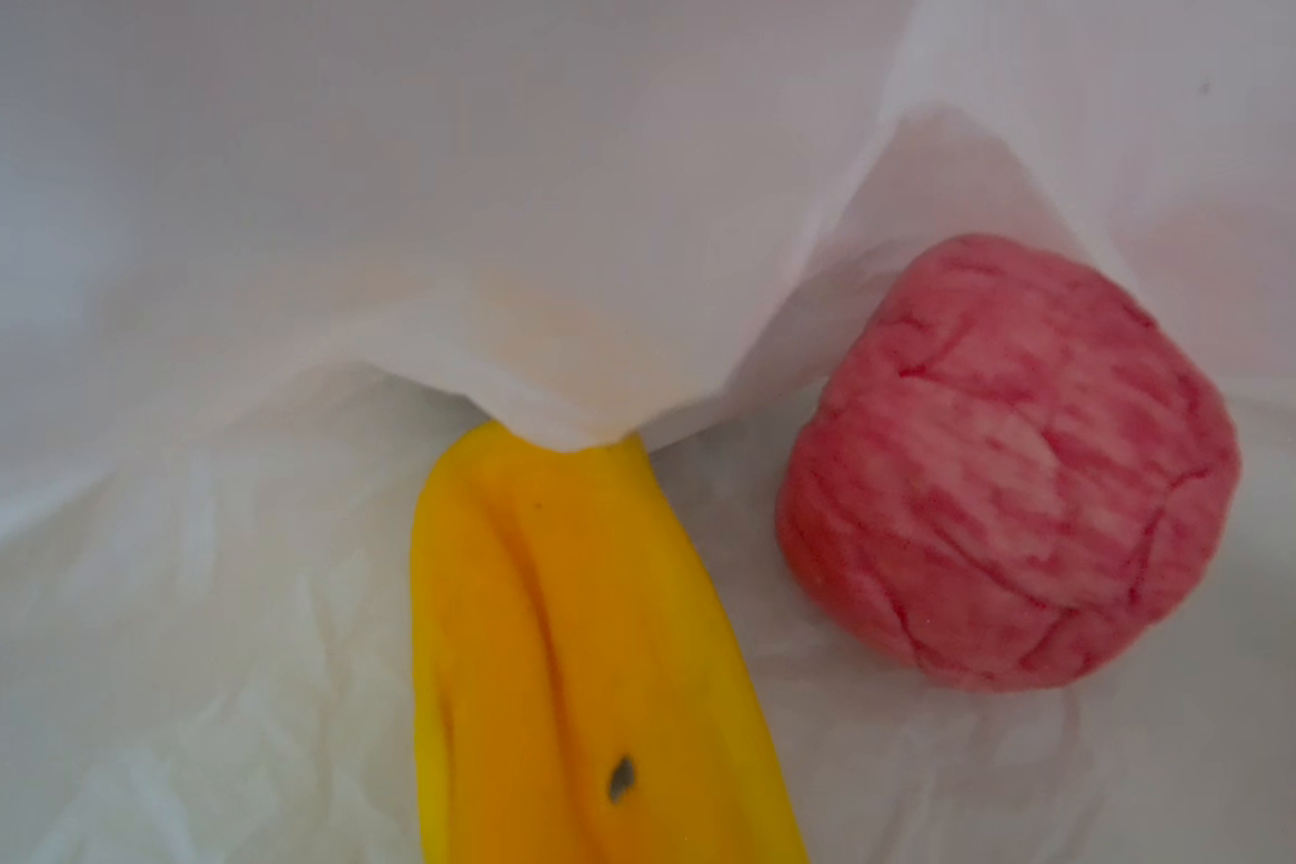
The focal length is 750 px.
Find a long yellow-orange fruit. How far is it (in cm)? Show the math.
Pixel: (600, 725)
Opposite edges: (418, 800), (780, 770)
Size in the image = sqrt((780 - 418)**2 + (800 - 770)**2) = 363 px
Physical size ~ 4.7 cm
Depth = focal length * physical size / size in the image = 750 * 4.7 / 363 = 9.7 cm
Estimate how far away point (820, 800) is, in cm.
13.2
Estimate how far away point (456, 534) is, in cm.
12.0
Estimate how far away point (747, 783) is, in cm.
9.7
